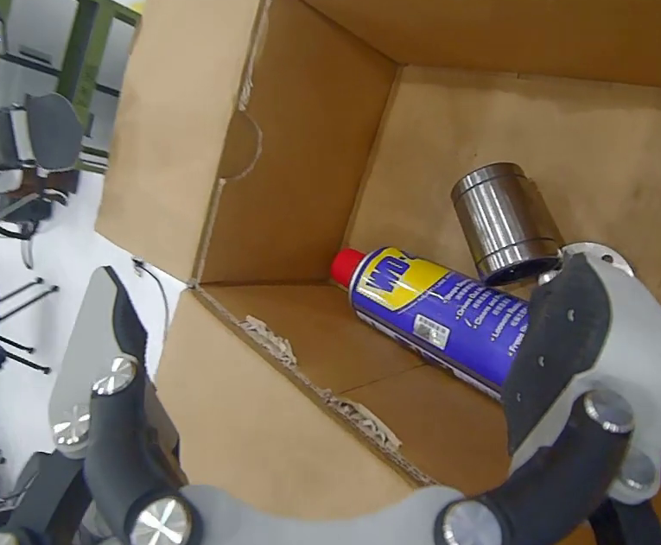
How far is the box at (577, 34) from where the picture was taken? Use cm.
20.6 centimeters
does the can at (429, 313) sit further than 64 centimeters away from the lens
no
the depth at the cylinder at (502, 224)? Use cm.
25.6 centimeters
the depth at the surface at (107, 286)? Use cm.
10.6 centimeters
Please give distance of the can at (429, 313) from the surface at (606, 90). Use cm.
19.1 centimeters
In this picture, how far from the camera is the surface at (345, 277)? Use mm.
347 millimeters
